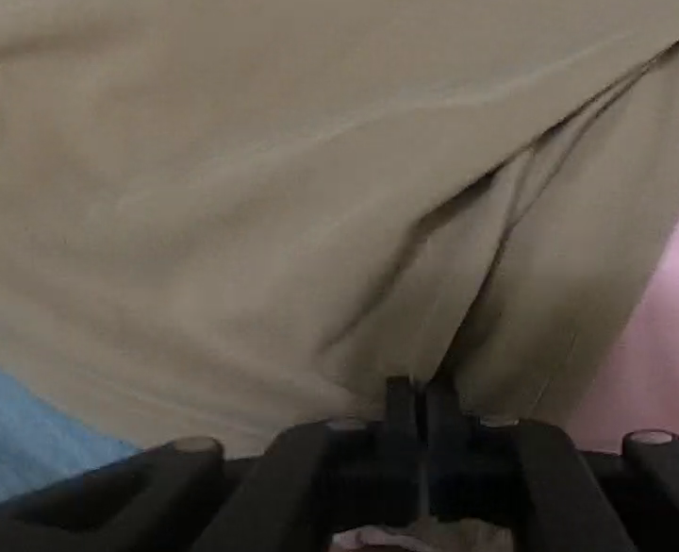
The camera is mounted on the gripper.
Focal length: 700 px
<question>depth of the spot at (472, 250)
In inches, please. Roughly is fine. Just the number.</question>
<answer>6</answer>
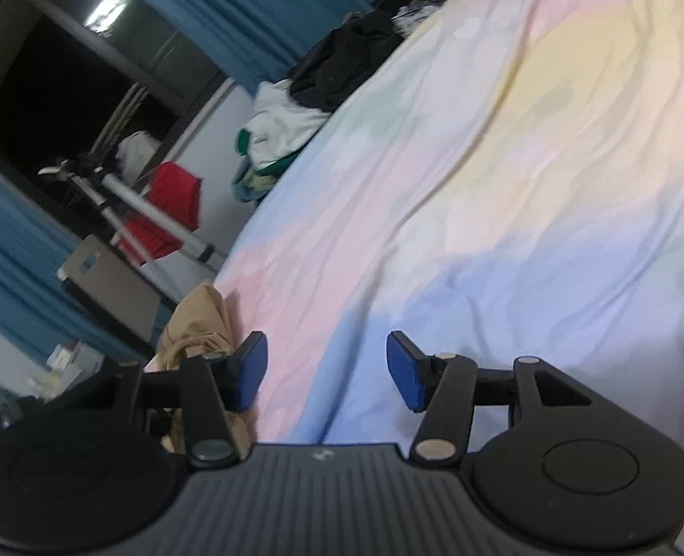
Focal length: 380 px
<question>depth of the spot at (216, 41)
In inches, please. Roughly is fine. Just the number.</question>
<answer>48</answer>
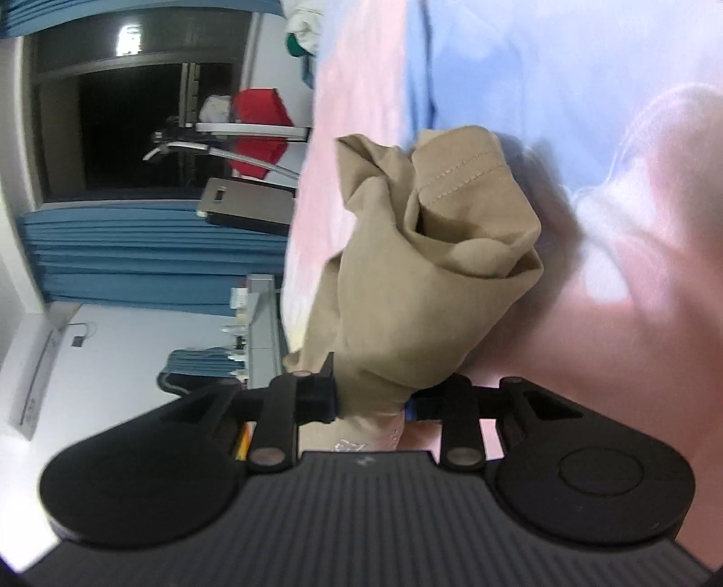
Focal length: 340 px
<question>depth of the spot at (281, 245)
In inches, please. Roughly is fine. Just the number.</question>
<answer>78</answer>
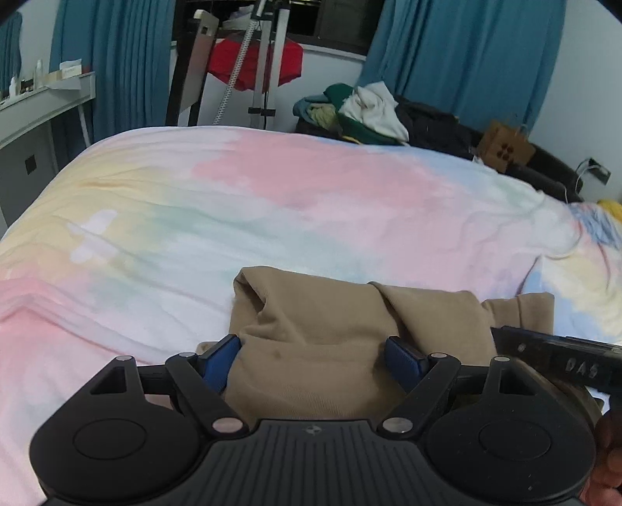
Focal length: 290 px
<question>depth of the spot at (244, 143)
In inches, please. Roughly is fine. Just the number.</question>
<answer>16</answer>
